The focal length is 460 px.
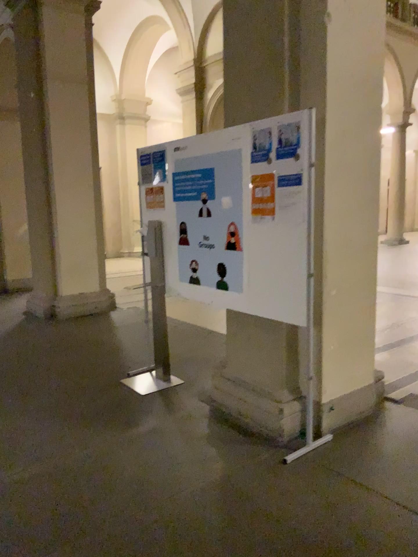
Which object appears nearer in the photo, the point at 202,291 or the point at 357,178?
the point at 357,178

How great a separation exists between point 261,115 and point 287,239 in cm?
80

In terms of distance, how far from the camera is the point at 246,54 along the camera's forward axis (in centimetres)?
285

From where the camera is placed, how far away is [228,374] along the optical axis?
10.7 feet

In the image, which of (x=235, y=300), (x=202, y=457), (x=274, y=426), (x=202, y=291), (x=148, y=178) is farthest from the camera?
(x=148, y=178)

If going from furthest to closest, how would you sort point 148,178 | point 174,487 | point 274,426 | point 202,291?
point 148,178 > point 202,291 > point 274,426 > point 174,487

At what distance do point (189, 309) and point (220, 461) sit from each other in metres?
2.34

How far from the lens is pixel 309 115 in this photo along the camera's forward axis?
2615 millimetres

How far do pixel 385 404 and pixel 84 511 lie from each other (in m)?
2.16

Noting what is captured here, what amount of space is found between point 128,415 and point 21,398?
92 centimetres

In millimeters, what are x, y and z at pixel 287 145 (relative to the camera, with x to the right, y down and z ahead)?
(448, -715, 2611)

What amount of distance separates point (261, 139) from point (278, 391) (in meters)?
1.56

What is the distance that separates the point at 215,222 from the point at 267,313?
2.46 ft

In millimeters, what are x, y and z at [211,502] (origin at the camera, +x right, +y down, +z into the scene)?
(15, 1115, 2238)

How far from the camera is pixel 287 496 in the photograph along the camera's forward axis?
7.46ft

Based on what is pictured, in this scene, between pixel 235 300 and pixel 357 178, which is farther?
pixel 235 300

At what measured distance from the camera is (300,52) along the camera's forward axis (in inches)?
105

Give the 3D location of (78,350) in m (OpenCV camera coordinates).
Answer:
(-1.31, 0.79, 4.67)

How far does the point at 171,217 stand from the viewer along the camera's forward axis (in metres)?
3.58

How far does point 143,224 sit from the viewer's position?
3.81 metres

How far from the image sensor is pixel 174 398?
11.5 ft

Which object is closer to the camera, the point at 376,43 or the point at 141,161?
the point at 376,43

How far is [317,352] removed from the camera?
2.85 metres
